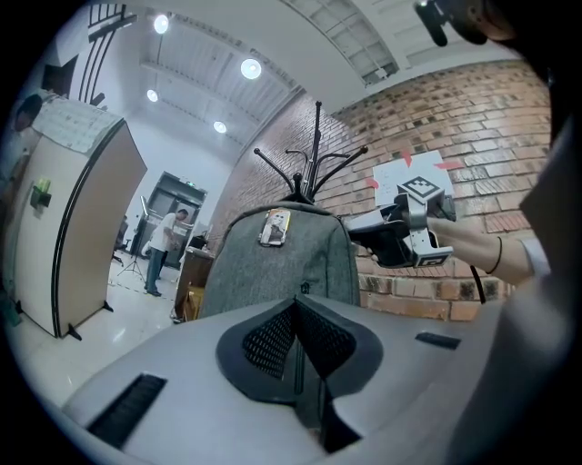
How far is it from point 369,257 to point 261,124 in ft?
15.23

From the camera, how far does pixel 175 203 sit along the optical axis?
11.298ft

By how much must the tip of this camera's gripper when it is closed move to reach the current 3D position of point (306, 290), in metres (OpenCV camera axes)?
(0.012, 0.025, 0.063)

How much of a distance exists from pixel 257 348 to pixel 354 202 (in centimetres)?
64.0

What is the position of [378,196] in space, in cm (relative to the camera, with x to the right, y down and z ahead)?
(35.9, -14.5, 50.6)

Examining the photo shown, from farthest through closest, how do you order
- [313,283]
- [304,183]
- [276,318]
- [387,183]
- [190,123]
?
[190,123], [387,183], [304,183], [313,283], [276,318]

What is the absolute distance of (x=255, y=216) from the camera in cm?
24.4

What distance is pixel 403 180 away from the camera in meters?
0.44

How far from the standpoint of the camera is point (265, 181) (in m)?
1.53

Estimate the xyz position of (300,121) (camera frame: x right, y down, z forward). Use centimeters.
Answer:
(10.8, -140.8, 147.1)

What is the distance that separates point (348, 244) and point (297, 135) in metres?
1.56

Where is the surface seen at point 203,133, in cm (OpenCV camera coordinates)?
(-301.6, -332.3, 359.7)

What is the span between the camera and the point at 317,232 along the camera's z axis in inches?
8.50

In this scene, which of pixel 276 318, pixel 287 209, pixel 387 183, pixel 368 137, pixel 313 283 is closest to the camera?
pixel 276 318

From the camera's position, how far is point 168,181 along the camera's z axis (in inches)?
127.47

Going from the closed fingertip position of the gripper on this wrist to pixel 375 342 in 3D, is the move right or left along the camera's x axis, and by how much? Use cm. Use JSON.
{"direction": "right", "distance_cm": 2.9}

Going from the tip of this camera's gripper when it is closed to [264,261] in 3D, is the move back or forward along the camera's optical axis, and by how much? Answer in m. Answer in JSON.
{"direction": "forward", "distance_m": 0.082}

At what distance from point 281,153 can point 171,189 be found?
159.48 inches

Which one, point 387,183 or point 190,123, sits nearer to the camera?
point 387,183

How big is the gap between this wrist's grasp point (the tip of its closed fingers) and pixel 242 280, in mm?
108

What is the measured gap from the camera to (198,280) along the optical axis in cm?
139.8

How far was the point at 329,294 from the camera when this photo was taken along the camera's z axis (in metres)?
0.17

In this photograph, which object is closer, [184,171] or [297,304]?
[297,304]

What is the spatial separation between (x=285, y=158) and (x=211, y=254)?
1.46 meters

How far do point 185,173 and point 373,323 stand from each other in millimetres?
5135

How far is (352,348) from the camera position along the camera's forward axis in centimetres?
5.1

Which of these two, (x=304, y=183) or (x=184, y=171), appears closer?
(x=304, y=183)
